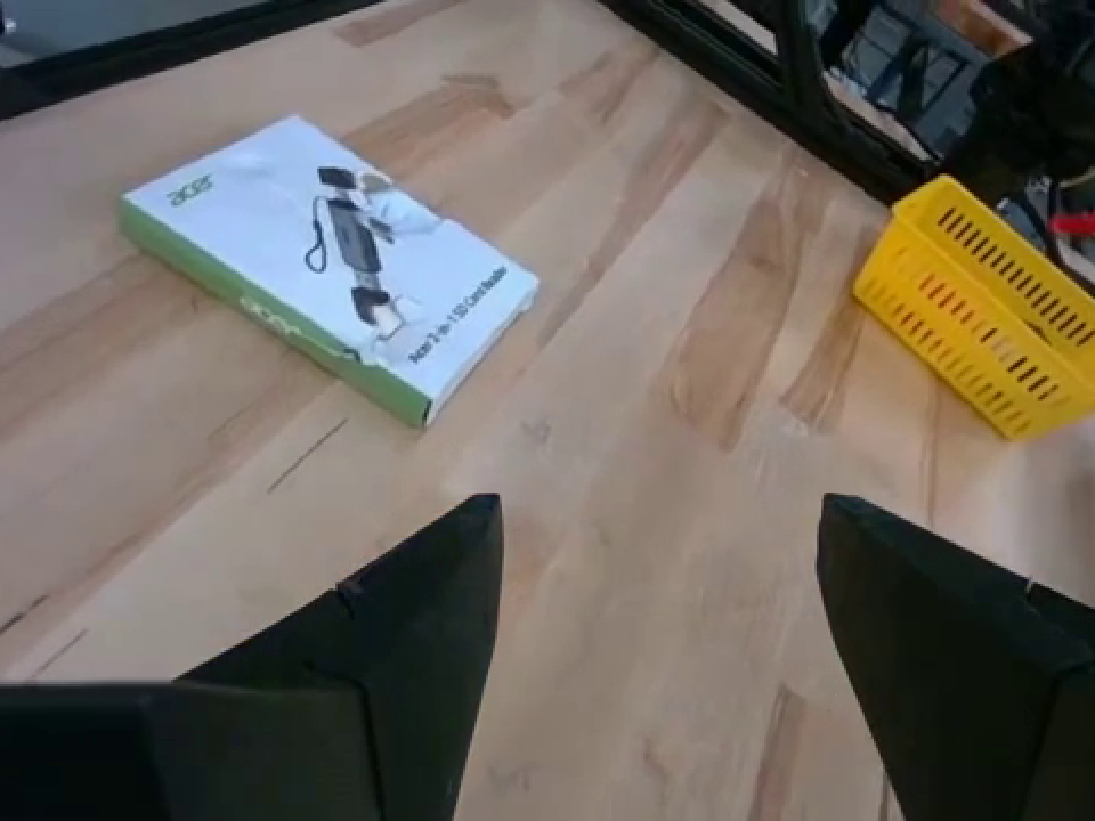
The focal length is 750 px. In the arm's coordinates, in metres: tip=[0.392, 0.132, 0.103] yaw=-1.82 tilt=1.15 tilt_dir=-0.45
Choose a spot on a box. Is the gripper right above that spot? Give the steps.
Box: at (277, 217)
Spot straight below the gripper: (469, 764)
Error right in the image: about -0.093 m
Error up in the image: about 0.153 m
Image right, in the arm's axes = (cos(yaw), sin(yaw)) = (cos(-1.82), sin(-1.82)) = (-0.247, -0.969)
Image up, in the arm's axes = (-sin(yaw), cos(yaw)) = (0.969, -0.247)
Move = error right * image right + error up * image up = -0.093 * (-0.247, -0.969) + 0.153 * (0.969, -0.247) = (0.171, 0.052) m
Goal = tip + move = (0.392, 0.132) + (0.171, 0.052) = (0.563, 0.184) m
Length of the move = sqrt(0.171^2 + 0.052^2) = 0.179 m
Lined up (within 0.02 m)? 0.179 >= 0.02, so no
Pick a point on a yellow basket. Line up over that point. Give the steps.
Yellow basket: at (966, 293)
Spot straight below the gripper: (469, 764)
Error right in the image: about 0.222 m
Error up in the image: about 0.245 m
Image right, in the arm's axes = (cos(yaw), sin(yaw)) = (cos(-1.82), sin(-1.82)) = (-0.247, -0.969)
Image up, in the arm's axes = (-sin(yaw), cos(yaw)) = (0.969, -0.247)
Move = error right * image right + error up * image up = 0.222 * (-0.247, -0.969) + 0.245 * (0.969, -0.247) = (0.183, -0.276) m
Goal = tip + move = (0.392, 0.132) + (0.183, -0.276) = (0.575, -0.144) m
Length of the move = sqrt(0.183^2 + (-0.276)^2) = 0.331 m
Lined up already (within 0.02 m)? 0.331 >= 0.02, so no
